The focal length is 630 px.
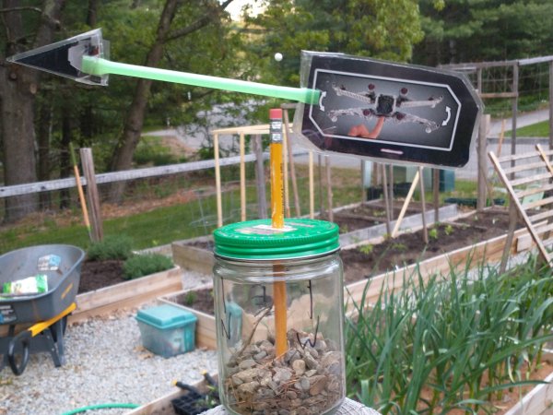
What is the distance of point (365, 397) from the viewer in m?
2.28

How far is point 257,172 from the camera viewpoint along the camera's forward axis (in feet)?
21.4

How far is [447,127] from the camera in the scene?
1.09 meters

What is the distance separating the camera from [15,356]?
15.2 ft

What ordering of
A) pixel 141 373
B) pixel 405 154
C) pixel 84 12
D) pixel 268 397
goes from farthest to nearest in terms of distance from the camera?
1. pixel 84 12
2. pixel 141 373
3. pixel 268 397
4. pixel 405 154

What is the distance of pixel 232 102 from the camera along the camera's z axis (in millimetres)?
14148

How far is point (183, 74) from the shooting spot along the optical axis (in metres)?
1.05

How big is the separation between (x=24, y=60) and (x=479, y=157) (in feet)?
25.1

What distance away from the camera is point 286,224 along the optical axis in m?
1.32

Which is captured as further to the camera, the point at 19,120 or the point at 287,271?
the point at 19,120

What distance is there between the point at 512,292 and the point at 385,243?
3.86 m

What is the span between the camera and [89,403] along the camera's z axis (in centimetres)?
398

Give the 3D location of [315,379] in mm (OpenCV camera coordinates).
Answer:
(81, 355, 1305)

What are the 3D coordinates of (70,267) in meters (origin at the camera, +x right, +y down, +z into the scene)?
(-1.60, 0.47, 4.90)

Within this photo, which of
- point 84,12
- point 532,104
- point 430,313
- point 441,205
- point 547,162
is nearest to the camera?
point 430,313

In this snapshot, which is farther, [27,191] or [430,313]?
[27,191]

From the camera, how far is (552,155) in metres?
6.57

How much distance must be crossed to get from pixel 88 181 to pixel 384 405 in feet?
15.6

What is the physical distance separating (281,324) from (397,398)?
137 centimetres

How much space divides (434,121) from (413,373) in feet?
4.79

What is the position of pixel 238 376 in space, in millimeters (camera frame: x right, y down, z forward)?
(-81, 357, 1336)

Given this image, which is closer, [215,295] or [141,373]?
[215,295]

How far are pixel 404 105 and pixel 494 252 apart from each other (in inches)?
245
